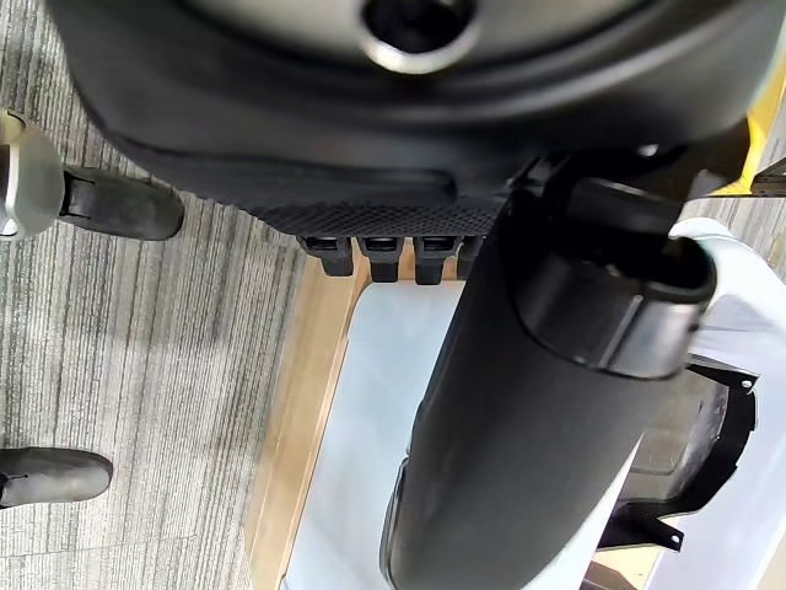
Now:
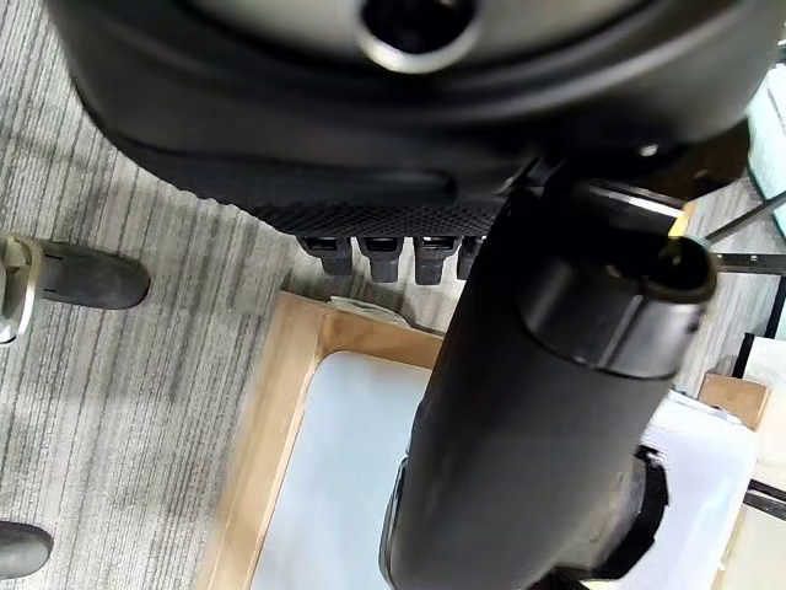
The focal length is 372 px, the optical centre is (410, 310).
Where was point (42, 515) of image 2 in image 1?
[99, 445]
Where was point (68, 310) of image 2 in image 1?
[105, 240]
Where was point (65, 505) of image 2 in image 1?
[120, 436]
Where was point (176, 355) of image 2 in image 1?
[215, 290]
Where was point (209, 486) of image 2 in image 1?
[255, 421]
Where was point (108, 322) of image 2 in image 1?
[146, 254]
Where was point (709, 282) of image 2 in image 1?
on the gripper
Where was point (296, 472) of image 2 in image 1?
[342, 402]
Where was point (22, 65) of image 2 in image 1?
out of view
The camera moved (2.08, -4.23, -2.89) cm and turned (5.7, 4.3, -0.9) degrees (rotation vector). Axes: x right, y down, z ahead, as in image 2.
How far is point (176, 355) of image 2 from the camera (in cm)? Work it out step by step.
Same point in image 1: (215, 290)
Lens distortion: small
With the camera's turn undone = (215, 290) rotated by (-5.7, -4.3, 0.9) degrees = (178, 324)
Disparity in y = 324 - 355 = -31 px
Pixels from centre = 324 - 310 = 14 px
Depth = (focal length * move down - pixels from centre * move ahead) / disparity = (372 * (-4.23) - 14 * (-2.89)) / (-31) = (-1573.56 - (-40.46)) / (-31) = -1533.1 / (-31) = 49.5 cm
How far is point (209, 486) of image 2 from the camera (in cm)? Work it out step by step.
Same point in image 1: (255, 421)
Lens distortion: small
With the camera's turn undone = (255, 421) rotated by (-5.7, -4.3, 0.9) degrees = (212, 465)
Disparity in y = 465 - 486 = -21 px
Pixels from centre = 465 - 310 = 155 px
Depth = (focal length * move down - pixels from centre * move ahead) / disparity = (372 * (-4.23) - 155 * (-2.89)) / (-21) = (-1573.56 - (-447.95)) / (-21) = -1125.61 / (-21) = 53.6 cm
